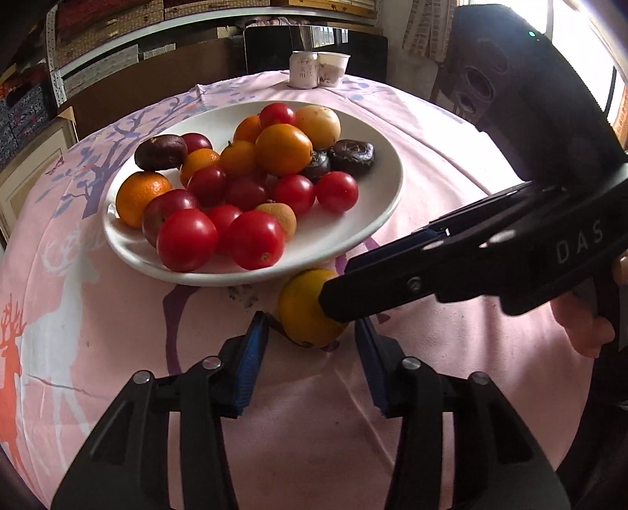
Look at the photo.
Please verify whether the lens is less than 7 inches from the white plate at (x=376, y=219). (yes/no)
yes
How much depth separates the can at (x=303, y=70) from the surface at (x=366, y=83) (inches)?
2.8 inches
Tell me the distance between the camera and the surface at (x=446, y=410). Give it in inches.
2.4 inches
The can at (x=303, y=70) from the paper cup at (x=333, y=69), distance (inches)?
2.7 inches
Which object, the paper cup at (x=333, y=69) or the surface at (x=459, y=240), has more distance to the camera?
the paper cup at (x=333, y=69)
